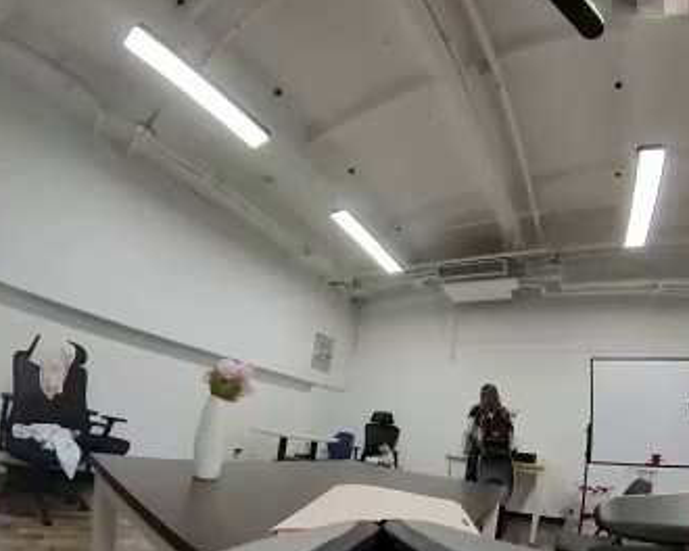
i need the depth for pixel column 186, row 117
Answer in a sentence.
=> The camera's distance to pixel column 186, row 117 comes out to 9.6 ft.
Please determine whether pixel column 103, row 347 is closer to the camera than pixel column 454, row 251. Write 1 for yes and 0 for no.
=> 1
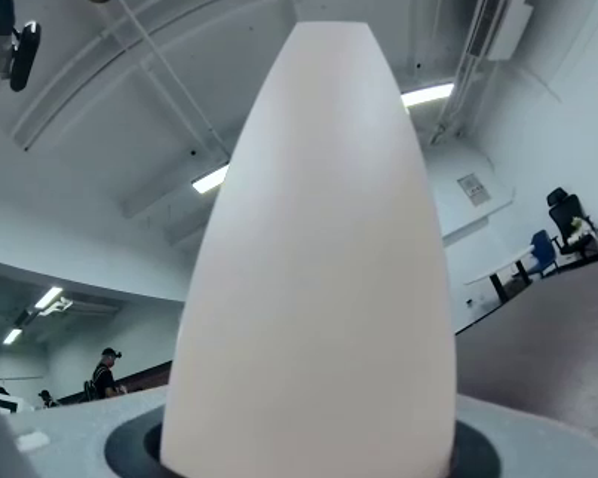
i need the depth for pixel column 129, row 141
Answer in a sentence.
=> The camera's distance to pixel column 129, row 141 comes out to 7.0 ft.
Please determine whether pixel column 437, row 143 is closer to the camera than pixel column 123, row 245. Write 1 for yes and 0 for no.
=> 0
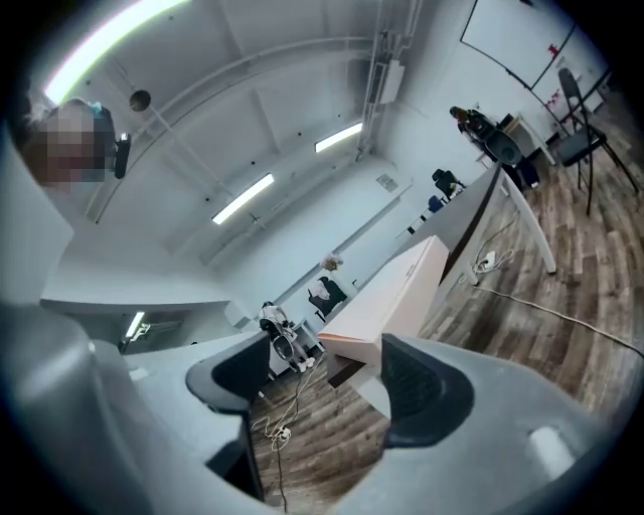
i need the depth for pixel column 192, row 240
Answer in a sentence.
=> The camera's distance to pixel column 192, row 240 comes out to 8.2 ft.
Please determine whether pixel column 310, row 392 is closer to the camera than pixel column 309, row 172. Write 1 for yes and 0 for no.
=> 1
